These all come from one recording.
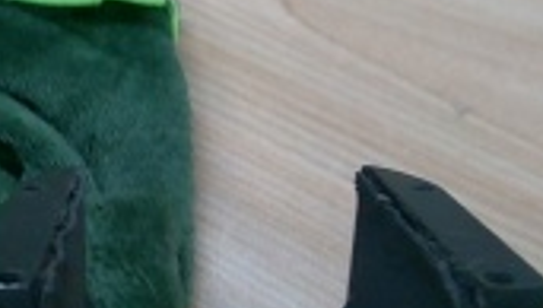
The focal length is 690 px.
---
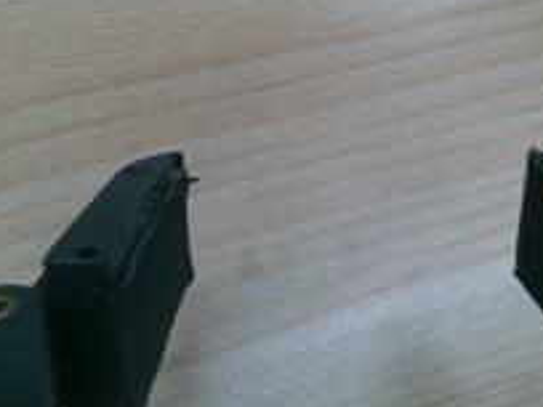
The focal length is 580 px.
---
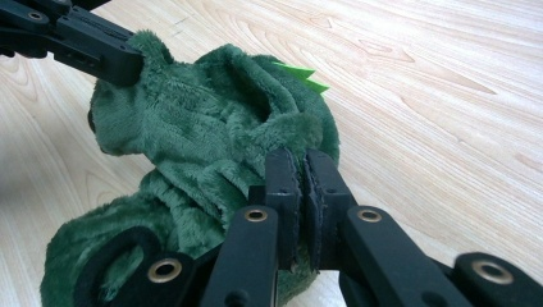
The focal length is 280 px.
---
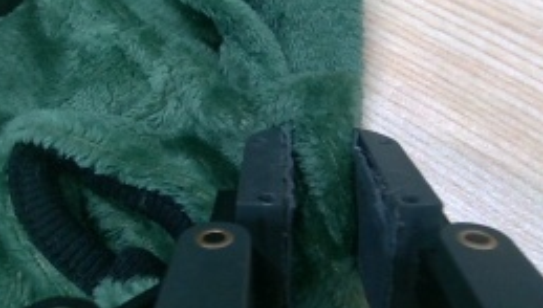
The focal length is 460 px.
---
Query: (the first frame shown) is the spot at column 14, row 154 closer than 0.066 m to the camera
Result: no
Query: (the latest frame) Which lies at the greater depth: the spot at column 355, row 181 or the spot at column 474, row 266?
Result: spot at column 355, row 181
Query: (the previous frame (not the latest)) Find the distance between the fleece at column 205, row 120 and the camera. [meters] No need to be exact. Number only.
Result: 0.13
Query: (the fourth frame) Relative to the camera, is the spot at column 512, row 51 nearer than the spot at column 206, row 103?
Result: no
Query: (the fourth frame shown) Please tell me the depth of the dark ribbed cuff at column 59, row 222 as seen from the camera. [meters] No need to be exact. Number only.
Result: 0.09
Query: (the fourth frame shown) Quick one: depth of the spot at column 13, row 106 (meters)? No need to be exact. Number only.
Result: 0.10
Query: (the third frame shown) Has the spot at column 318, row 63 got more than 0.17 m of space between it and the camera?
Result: yes
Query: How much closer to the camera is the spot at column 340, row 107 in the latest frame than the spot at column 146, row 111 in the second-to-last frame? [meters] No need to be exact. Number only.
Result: 0.06
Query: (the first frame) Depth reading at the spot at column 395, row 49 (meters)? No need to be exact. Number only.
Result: 0.18
